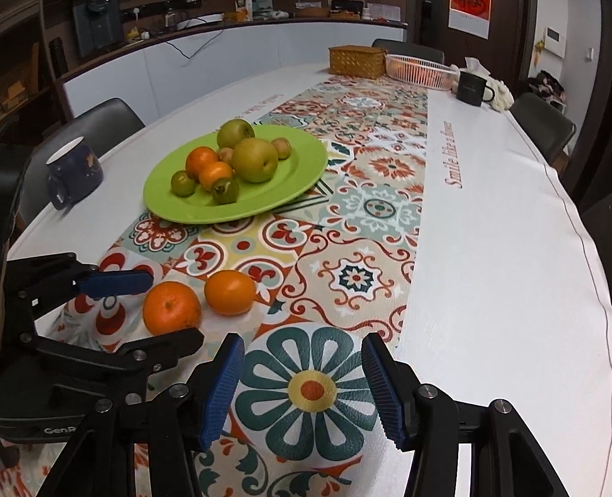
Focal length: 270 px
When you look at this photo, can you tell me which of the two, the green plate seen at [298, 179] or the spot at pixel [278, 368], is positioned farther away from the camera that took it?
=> the green plate seen at [298, 179]
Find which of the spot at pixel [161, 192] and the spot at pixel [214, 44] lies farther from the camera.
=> the spot at pixel [214, 44]
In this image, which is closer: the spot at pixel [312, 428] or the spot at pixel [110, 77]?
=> the spot at pixel [312, 428]
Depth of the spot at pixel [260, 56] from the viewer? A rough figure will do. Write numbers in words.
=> one thousand four hundred fifty-seven millimetres
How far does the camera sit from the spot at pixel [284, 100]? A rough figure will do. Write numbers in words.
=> five hundred twenty-five millimetres
